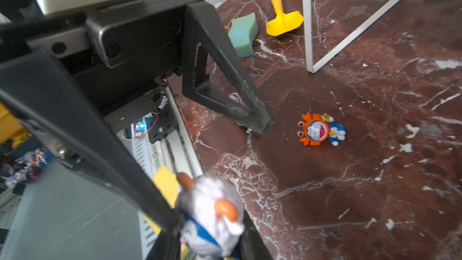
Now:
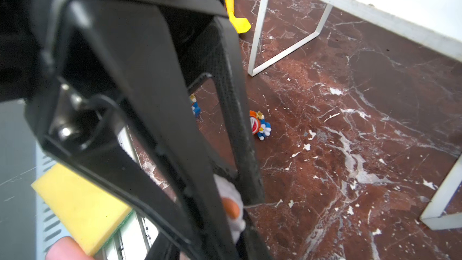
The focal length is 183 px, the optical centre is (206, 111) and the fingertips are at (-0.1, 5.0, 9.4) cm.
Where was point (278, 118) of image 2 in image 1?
[356, 116]
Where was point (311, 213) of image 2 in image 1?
[426, 238]
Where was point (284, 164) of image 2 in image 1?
[372, 173]
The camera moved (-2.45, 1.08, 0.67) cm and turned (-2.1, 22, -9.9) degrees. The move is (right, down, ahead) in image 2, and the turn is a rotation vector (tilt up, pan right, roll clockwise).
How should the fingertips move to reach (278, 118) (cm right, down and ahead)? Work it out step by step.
Match in image 1: (356, 116)
Lens distortion: small
Without the rotation = (356, 116) rotated by (2.1, -22, 9.9) degrees = (261, 124)
Shift in x = 261 - 278 = -17 px
Pixels from centre = 261 - 206 = 55 px
Depth = (focal length × move right - pixels from centre × move ahead) / shift = (183 × (-2.45) - 55 × 0.67) / (-17) = (-448.35 - 36.85) / (-17) = -485.2 / (-17) = 28.5 cm
Right of the camera = (x - centre x) × depth / focal length = (278 - 206) × 28.5 / 183 = 11.2 cm
Down from the camera = (y - centre y) × depth / focal length = (118 - 111) × 28.5 / 183 = 1.1 cm
From the fingertips = (right, down, depth) - fingertips = (11.2, 1.1, 28.5) - (-0.1, 5.0, 9.4) = (11.3, -3.9, 19.1) cm
Between the fingers? no
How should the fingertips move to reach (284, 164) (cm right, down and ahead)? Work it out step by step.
Match in image 1: (372, 173)
Lens distortion: small
Without the rotation = (372, 173) rotated by (2.1, -22, 9.9) degrees = (264, 170)
Shift in x = 264 - 284 = -20 px
Pixels from centre = 264 - 206 = 58 px
Depth = (focal length × move right - pixels from centre × move ahead) / shift = (183 × (-2.45) - 58 × 0.67) / (-20) = (-448.35 - 38.86) / (-20) = -487.21 / (-20) = 24.4 cm
Right of the camera ≈ 10.4 cm
Down from the camera ≈ 6.6 cm
From the fingertips = (right, down, depth) - fingertips = (10.4, 6.6, 24.4) - (-0.1, 5.0, 9.4) = (10.5, 1.6, 15.0) cm
Between the fingers? no
